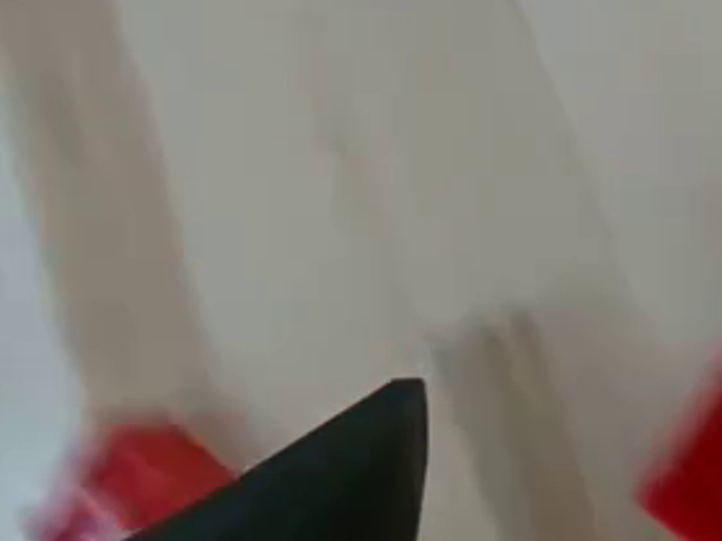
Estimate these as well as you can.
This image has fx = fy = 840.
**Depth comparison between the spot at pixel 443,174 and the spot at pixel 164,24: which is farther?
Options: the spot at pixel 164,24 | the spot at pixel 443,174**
the spot at pixel 164,24

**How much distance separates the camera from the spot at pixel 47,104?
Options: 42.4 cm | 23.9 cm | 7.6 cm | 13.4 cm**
23.9 cm

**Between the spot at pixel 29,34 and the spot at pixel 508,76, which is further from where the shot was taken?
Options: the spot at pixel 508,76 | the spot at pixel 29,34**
the spot at pixel 29,34

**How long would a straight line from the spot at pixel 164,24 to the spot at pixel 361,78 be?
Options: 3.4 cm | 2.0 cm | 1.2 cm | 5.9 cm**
5.9 cm

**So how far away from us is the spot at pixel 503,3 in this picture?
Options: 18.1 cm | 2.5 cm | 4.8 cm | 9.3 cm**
18.1 cm

